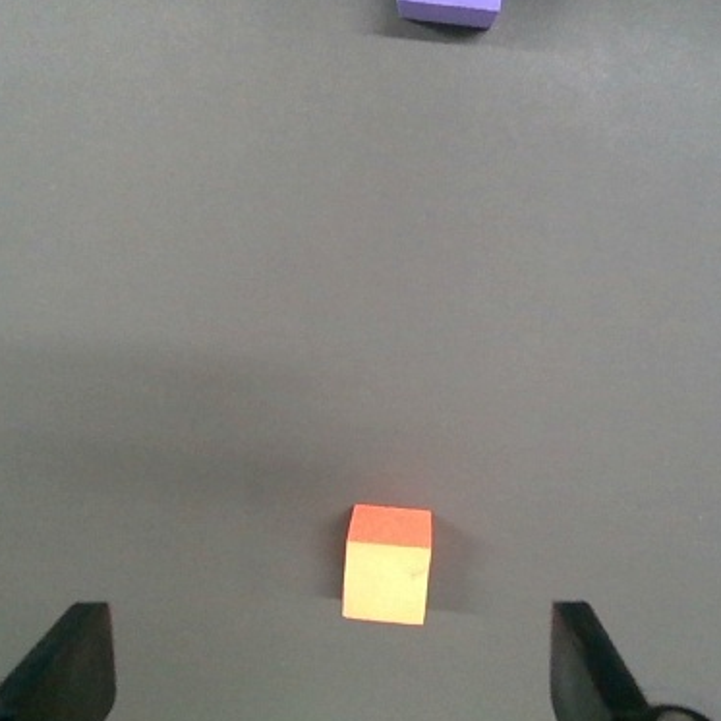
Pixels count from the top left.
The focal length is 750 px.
I'm wondering whether the orange block is less wide than 3 cm.

No

Tell me how long the orange block is, end to end. In centimetres, please.

It's 8.5 cm long.

